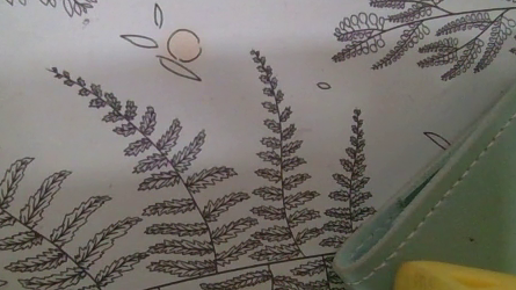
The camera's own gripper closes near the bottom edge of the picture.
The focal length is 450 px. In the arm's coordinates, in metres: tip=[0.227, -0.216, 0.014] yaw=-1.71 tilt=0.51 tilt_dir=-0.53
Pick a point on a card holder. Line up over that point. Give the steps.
Card holder: pixel (485, 205)
Where the gripper would land: (199, 270)
Gap right in the image ≈ 0.061 m
Gap up in the image ≈ 0.015 m
Image right, in the arm's axes = (cos(yaw), sin(yaw)) = (cos(-1.71), sin(-1.71)) = (-0.139, -0.990)
Image up, in the arm's axes = (-sin(yaw), cos(yaw)) = (0.990, -0.139)
Move = gap right · image right + gap up · image up = 0.061 · (-0.139, -0.990) + 0.015 · (0.990, -0.139) = (0.006, -0.062) m
Target = tip + move = (0.227, -0.216) + (0.006, -0.062) = (0.233, -0.278) m
Length of the move = √(0.006² + (-0.062)²) = 0.062 m
Lined up already (within 0.02 m)? 0.062 ≥ 0.02, so no
